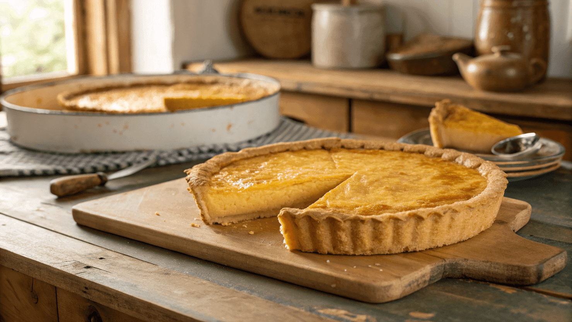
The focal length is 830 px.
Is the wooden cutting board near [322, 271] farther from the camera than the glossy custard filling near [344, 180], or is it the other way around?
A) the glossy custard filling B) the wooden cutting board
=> A
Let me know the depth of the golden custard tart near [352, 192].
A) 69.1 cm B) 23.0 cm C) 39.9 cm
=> A
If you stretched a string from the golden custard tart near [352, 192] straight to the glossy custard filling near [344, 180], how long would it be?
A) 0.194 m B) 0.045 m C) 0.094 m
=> B
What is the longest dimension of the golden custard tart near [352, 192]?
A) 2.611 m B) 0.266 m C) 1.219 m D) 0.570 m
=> B
